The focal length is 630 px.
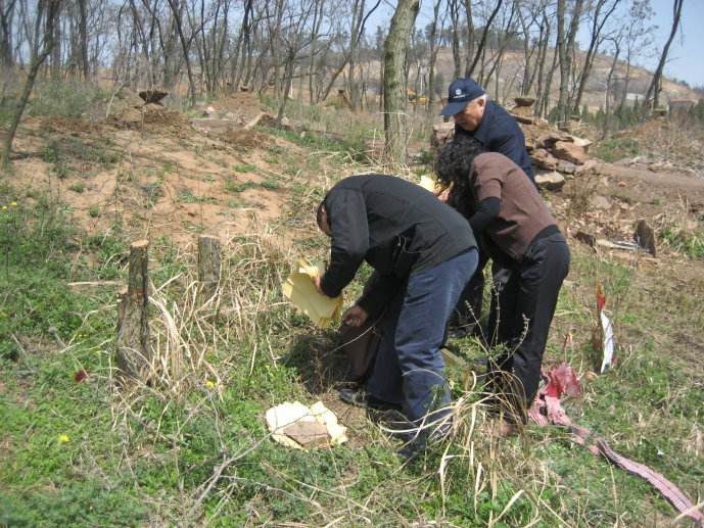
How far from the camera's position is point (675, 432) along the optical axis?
3.65 metres

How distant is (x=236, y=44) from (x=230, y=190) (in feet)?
58.8

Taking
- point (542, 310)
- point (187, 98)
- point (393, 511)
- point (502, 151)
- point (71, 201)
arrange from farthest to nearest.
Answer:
point (187, 98), point (71, 201), point (502, 151), point (542, 310), point (393, 511)

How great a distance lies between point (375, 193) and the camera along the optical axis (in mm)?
3084

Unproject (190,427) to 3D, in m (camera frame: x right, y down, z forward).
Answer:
(-0.77, 0.78, 3.00)

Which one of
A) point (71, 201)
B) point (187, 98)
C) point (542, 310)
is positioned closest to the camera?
point (542, 310)

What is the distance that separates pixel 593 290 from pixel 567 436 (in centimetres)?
261

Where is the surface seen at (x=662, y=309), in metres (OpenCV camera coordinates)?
(2.76, 0.41, 5.63)

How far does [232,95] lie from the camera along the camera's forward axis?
13.2 m

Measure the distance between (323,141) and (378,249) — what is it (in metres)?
6.62

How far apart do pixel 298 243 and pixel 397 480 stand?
9.49 ft

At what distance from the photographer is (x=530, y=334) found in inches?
133

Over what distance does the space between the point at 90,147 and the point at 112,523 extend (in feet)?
16.1

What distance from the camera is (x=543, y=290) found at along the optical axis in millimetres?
3288

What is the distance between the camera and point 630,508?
294cm

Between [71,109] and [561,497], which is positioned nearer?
[561,497]

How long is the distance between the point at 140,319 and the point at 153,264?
1574mm

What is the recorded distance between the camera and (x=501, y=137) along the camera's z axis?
3943 millimetres

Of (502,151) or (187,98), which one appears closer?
(502,151)

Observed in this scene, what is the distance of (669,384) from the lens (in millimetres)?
4221

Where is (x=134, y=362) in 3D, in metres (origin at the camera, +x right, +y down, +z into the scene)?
(-1.11, 0.50, 3.24)

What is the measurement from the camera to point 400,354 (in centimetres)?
308

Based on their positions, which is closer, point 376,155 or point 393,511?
point 393,511
